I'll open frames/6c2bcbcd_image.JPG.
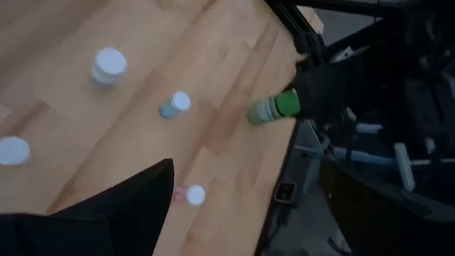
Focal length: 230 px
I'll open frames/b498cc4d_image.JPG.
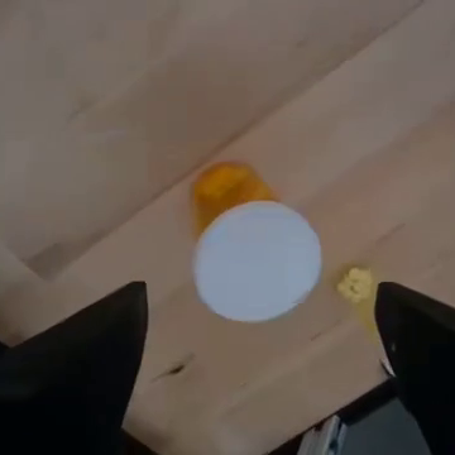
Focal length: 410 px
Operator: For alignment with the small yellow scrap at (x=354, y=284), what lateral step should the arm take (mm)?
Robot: right by 59mm
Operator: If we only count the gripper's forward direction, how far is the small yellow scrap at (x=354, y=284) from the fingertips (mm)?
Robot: roughly 109mm
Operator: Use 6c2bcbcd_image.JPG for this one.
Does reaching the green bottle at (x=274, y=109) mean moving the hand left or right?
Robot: right
